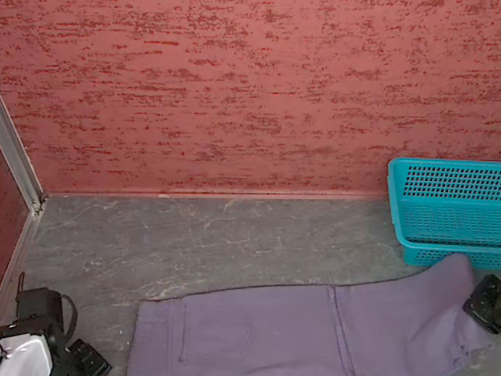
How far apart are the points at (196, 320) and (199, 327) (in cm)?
1.4
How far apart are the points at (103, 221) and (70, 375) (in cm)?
51.0
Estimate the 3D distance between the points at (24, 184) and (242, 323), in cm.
62.8
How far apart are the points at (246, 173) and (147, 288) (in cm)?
35.5
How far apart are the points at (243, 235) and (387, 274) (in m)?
0.325
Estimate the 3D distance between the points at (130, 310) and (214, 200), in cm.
34.9
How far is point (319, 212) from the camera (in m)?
1.211
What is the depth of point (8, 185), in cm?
117.7
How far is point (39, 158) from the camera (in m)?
1.186
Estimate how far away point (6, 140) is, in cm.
112.3
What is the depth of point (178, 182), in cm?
124.6
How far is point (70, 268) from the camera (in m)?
1.108
